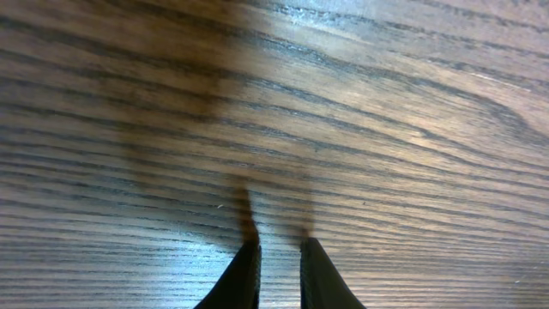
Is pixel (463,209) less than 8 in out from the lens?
yes

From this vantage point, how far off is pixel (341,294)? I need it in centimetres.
6.0

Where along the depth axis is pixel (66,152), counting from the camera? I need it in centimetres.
6.8

